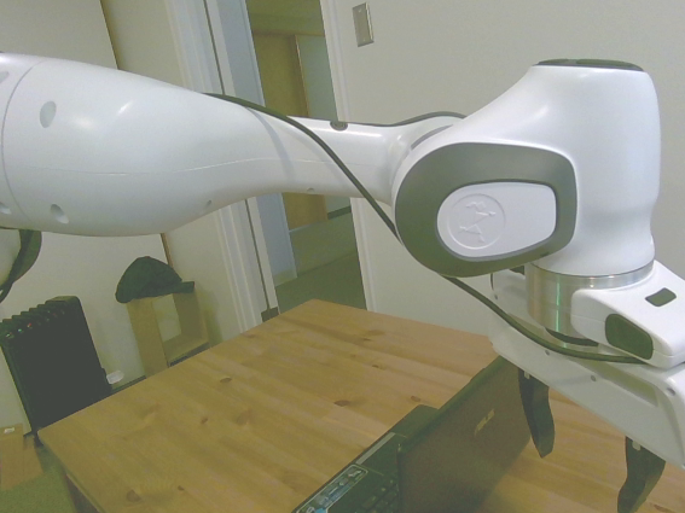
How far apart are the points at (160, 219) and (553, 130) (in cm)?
24.5
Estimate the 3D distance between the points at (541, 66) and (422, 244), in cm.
12.8
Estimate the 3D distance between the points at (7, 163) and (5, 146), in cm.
0.9
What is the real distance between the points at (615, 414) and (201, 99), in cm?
35.7
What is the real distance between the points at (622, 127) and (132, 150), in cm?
27.7
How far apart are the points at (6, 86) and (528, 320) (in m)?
0.382
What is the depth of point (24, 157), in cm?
25.0
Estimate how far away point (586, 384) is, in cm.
35.1
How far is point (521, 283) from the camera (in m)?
0.406
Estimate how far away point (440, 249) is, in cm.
28.1
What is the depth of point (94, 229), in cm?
28.3
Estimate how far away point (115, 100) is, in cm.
26.2
